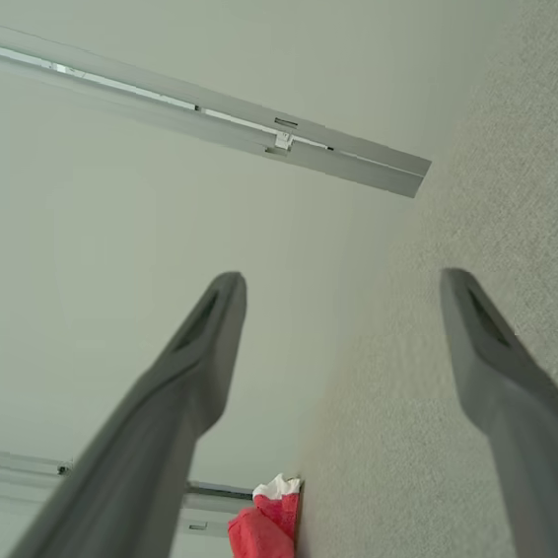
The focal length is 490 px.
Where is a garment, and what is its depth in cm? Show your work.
Location: (267, 544)
Opposite edges: (229, 539), (295, 539)
Span in pixels = 295 - 229 = 66 px
True span ≈ 7.1 cm
Depth = focal length * true span / span in pixels = 490 * 7.1 / 66 = 52.7 cm
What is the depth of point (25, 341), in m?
1.010
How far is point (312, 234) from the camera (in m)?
0.871
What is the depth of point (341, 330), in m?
1.007
